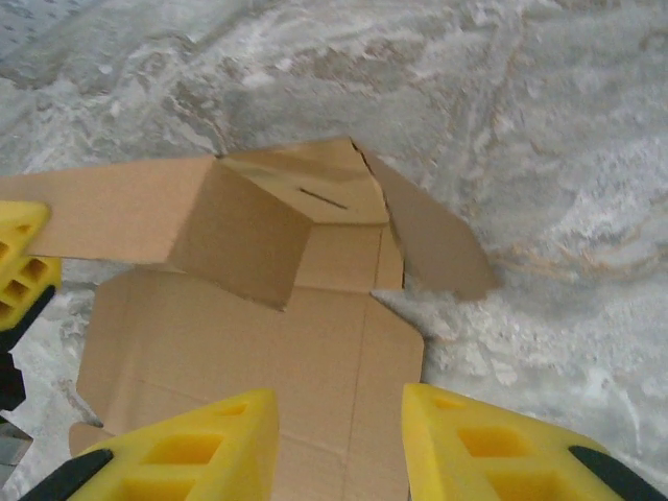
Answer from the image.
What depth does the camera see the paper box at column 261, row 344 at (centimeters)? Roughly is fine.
Roughly 33 cm.
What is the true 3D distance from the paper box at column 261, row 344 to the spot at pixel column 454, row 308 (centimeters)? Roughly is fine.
Estimated: 16 cm.
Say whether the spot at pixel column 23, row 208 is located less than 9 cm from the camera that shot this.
no
